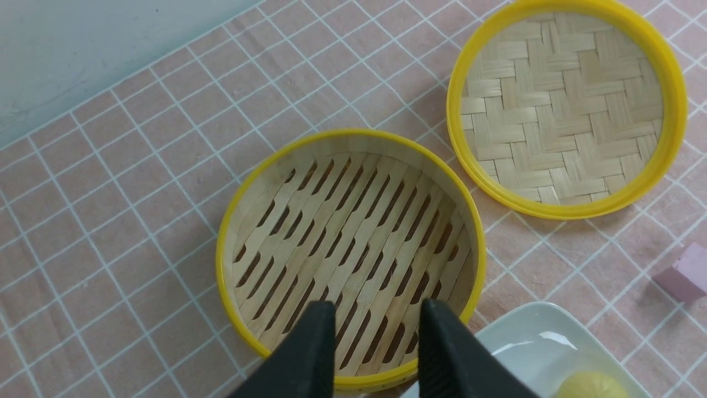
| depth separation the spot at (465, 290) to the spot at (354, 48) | 6.9 inches |
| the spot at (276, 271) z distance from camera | 17.1 inches |
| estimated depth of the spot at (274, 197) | 18.3 inches |
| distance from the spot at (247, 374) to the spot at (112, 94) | 13.4 inches |
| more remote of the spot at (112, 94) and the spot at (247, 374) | the spot at (112, 94) |
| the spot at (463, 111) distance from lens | 18.8 inches |
